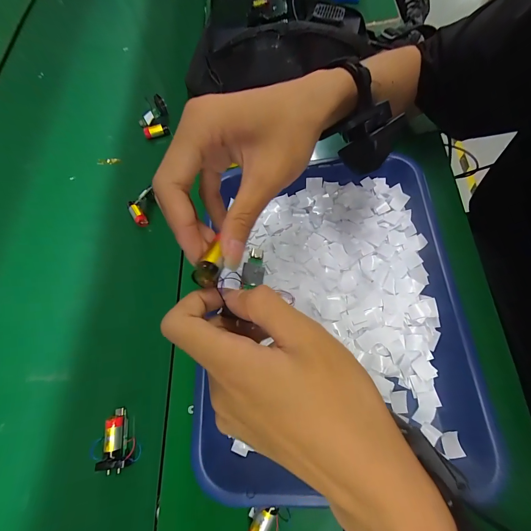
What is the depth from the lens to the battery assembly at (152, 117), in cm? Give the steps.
Edge pixels: (155, 94), (155, 139)
True size parallel to the image plane ≈ 7.0 cm
Size in the image = 139 - 94 = 45 px
Focal length ≈ 270 px
Distance from the camera = focal length × true size / size in the image = 270 × 7.0 / 45 = 42.0 cm
